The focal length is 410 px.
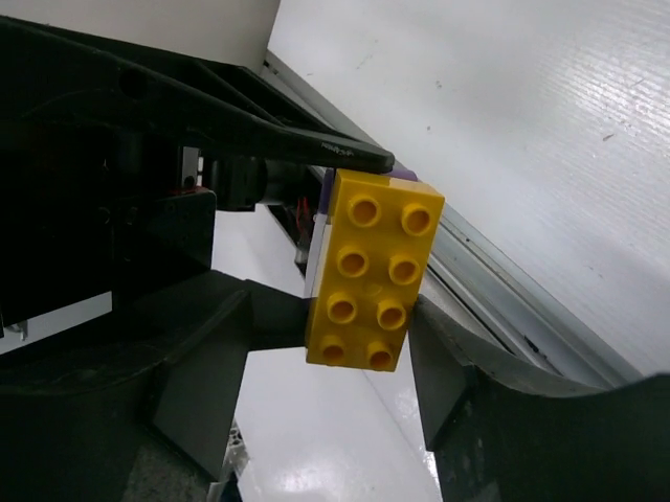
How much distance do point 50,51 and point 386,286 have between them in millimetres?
106

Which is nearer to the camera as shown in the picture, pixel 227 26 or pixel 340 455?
pixel 340 455

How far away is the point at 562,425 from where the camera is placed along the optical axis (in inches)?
1.82

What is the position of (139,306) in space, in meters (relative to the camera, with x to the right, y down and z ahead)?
(-0.076, 0.022, 0.151)

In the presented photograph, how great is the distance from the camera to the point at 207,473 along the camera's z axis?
0.100 metres

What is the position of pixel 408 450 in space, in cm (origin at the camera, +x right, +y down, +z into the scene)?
(6.5, 20.5, 41.4)

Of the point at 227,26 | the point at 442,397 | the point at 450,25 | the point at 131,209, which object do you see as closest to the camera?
the point at 442,397

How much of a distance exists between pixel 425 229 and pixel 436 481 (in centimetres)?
6.4

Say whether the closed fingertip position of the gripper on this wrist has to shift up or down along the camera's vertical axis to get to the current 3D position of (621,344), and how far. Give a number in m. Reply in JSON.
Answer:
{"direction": "down", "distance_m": 0.043}

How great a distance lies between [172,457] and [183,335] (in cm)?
2.8

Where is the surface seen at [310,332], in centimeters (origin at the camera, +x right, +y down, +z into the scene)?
(-1.1, 2.8, 13.8)

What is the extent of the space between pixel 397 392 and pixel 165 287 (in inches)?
12.33

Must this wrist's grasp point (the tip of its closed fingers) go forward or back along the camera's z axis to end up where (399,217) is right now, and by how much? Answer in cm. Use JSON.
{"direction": "back", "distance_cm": 2.9}

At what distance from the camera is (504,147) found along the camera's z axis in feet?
1.080

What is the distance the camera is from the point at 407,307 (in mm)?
130

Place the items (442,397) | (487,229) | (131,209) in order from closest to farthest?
(442,397), (131,209), (487,229)

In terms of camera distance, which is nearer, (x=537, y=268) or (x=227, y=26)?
(x=537, y=268)

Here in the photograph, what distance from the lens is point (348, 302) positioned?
0.129m

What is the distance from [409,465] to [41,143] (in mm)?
415

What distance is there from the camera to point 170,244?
171 mm

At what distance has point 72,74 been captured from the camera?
0.330ft

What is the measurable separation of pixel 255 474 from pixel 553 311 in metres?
0.597

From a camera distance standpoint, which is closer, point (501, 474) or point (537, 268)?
point (501, 474)

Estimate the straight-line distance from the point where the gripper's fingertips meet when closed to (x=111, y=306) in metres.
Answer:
0.086

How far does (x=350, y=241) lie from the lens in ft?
0.401

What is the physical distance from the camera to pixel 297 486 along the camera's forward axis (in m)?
0.582

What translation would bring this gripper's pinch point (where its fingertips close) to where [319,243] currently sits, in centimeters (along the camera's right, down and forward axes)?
(-0.3, -2.1, 0.1)
